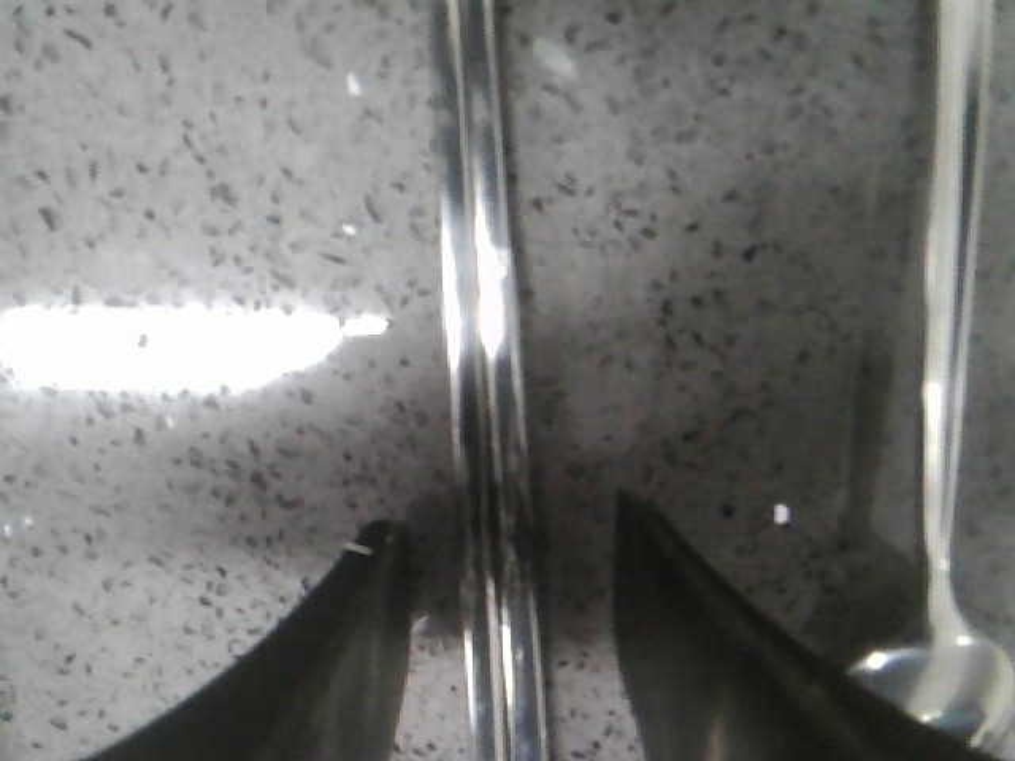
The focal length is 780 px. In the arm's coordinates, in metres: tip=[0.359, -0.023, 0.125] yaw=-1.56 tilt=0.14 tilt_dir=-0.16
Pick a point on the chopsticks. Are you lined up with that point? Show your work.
Chopsticks: pixel (486, 397)
Where the gripper would land: (520, 546)
Offset right in the picture ≈ -0.005 m
Offset up in the picture ≈ 0.025 m
Picture right, in the arm's axes = (cos(yaw), sin(yaw)) = (cos(-1.56), sin(-1.56)) = (0.011, -1.000)
Picture up, in the arm's axes = (-sin(yaw), cos(yaw)) = (1.000, 0.011)
Move = offset right * picture right + offset up * picture up = -0.005 * (0.011, -1.000) + 0.025 * (1.000, 0.011) = (0.025, 0.005) m
New position = tip + move = (0.359, -0.023) + (0.025, 0.005) = (0.384, -0.018) m
Length of the move = sqrt(0.025^2 + 0.005^2) = 0.025 m
Lined up (within 0.02 m)? 0.025 >= 0.02, so no
